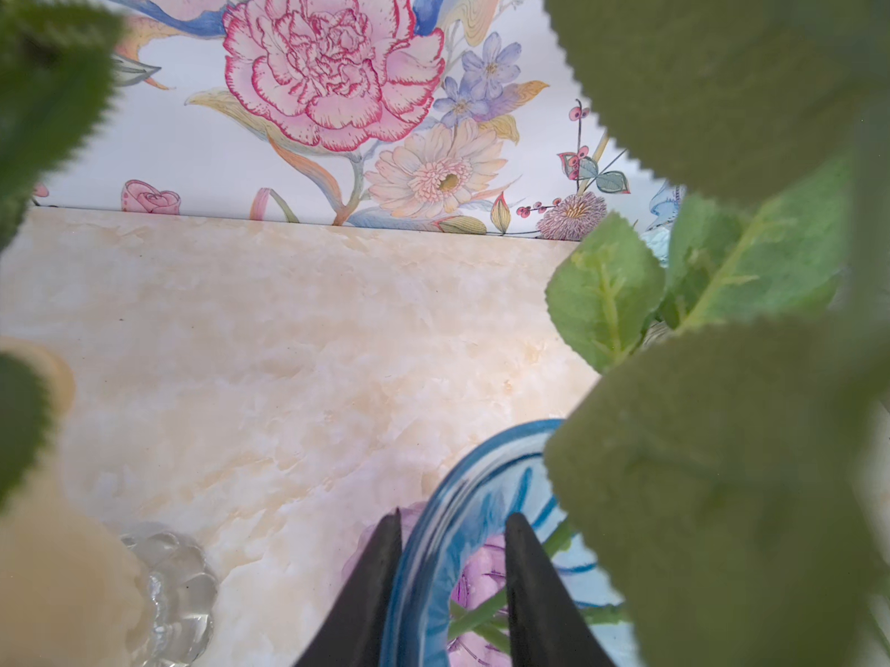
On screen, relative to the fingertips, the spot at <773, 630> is lower.
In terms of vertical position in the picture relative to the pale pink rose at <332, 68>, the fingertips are further down.
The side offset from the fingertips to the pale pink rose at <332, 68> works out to 92 mm to the left.
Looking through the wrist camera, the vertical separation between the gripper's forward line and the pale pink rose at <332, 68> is 123 mm up.
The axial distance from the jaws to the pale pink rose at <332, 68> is 271 mm.
